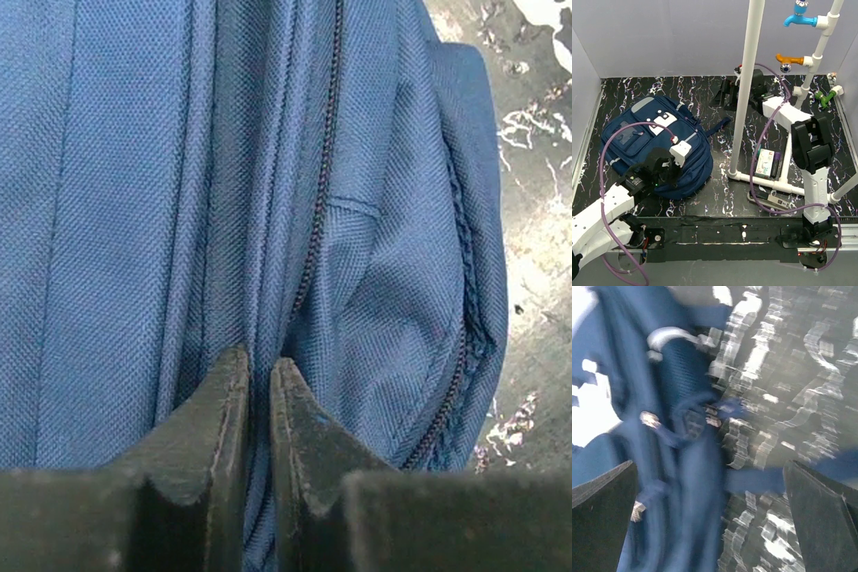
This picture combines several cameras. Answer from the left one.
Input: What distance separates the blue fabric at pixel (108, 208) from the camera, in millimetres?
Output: About 130 mm.
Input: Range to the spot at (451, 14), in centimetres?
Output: 22.5 cm from the camera.
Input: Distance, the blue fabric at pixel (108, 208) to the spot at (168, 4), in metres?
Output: Approximately 0.044 m.
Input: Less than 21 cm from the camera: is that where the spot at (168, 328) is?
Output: yes
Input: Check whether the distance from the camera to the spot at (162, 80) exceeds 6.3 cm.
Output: yes
